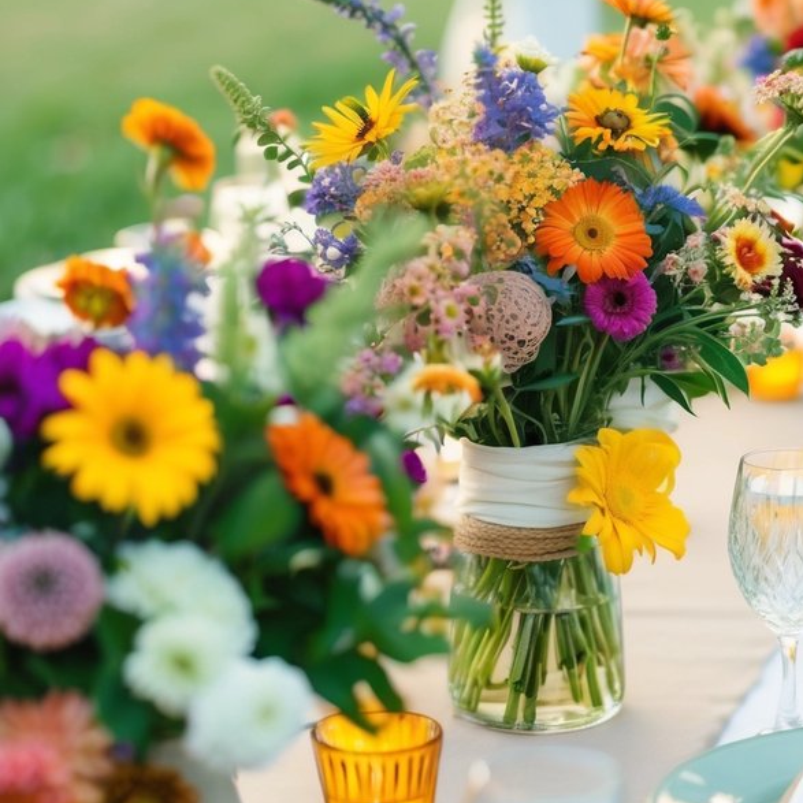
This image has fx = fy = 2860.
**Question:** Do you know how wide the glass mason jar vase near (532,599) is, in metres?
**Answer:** Roughly 0.09m.

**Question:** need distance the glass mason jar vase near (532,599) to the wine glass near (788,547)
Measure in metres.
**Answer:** Estimated: 0.15m.

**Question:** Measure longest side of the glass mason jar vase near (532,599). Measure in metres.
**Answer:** It comes to about 0.16m.

